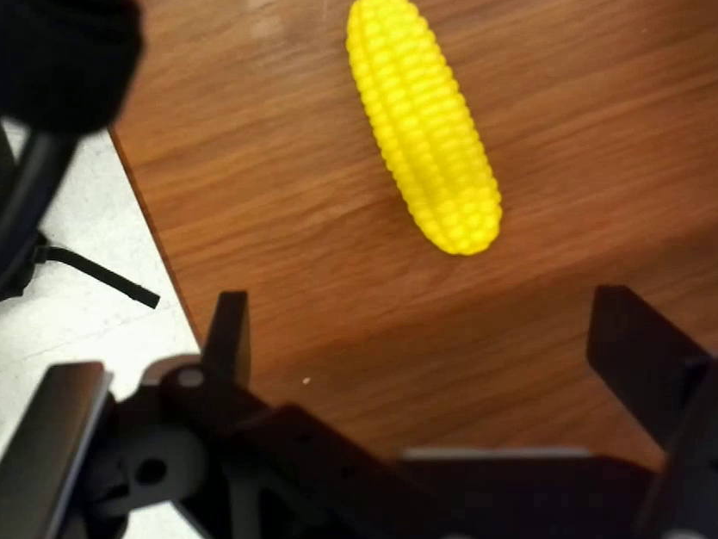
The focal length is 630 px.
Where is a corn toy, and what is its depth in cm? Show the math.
Position in the image: (424, 122)
Edge pixels: (376, 138), (465, 103)
Size in pixels = sqrt((465 - 376)^2 + (138 - 103)^2) = 96 px
Actual size: about 3.0 cm
Distance = focal length * actual size / size in pixels = 630 * 3.0 / 96 = 19.7 cm
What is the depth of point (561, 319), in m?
0.231
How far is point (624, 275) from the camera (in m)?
0.225
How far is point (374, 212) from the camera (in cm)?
23.4
